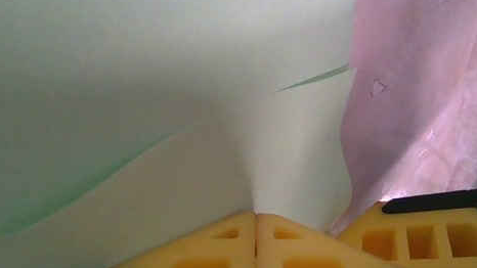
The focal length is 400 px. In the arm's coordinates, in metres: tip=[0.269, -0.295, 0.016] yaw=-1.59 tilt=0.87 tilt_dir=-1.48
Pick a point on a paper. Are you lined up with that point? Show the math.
Paper: at (136, 21)
Going straight down, the gripper lands at: (247, 229)
Offset right in the image ≈ -0.025 m
Offset up in the image ≈ 0.054 m
Image right, in the arm's axes = (cos(yaw), sin(yaw)) = (cos(-1.59), sin(-1.59)) = (-0.019, -1.000)
Image up, in the arm's axes = (-sin(yaw), cos(yaw)) = (1.000, -0.019)
Move = offset right × image right + offset up × image up = -0.025 × (-0.019, -1.000) + 0.054 × (1.000, -0.019) = (0.054, 0.024) m
Goal = tip + move = (0.269, -0.295) + (0.054, 0.024) = (0.323, -0.271) m
Length of the move = √(0.054² + 0.024²) = 0.059 m
Lined up (within 0.02 m)? 0.059 ≥ 0.02, so no
